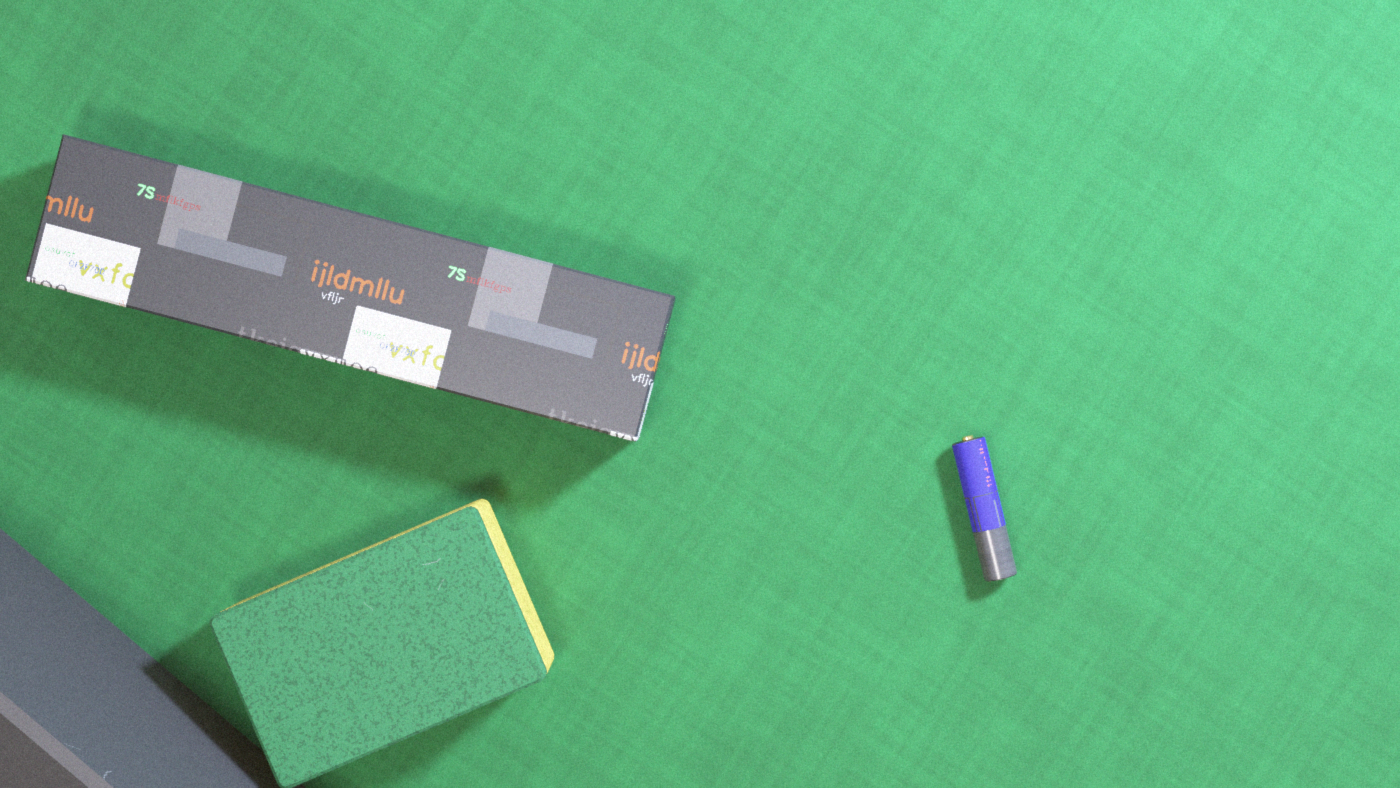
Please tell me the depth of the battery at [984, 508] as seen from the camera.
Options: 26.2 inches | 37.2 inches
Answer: 26.2 inches
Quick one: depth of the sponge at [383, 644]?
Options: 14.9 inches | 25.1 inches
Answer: 25.1 inches
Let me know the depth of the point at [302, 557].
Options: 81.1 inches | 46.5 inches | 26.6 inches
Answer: 26.6 inches
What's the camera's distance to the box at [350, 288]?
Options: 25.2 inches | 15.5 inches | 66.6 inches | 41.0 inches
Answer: 25.2 inches
